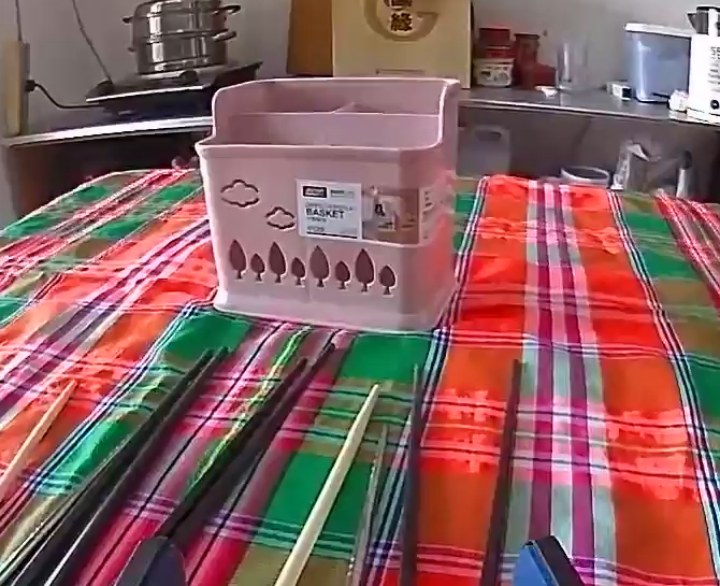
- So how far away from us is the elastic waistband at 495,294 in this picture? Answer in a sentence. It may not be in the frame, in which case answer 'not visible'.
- not visible
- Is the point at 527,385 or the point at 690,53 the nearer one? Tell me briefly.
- Going with the point at 527,385.
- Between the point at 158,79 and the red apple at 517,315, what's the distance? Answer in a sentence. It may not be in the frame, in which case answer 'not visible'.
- not visible
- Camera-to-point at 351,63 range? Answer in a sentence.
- I'd say 145.7 cm.
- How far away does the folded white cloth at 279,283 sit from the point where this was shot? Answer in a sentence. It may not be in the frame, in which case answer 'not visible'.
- not visible
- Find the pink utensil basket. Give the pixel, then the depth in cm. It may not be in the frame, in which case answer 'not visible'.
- 333,201, 37.2 cm
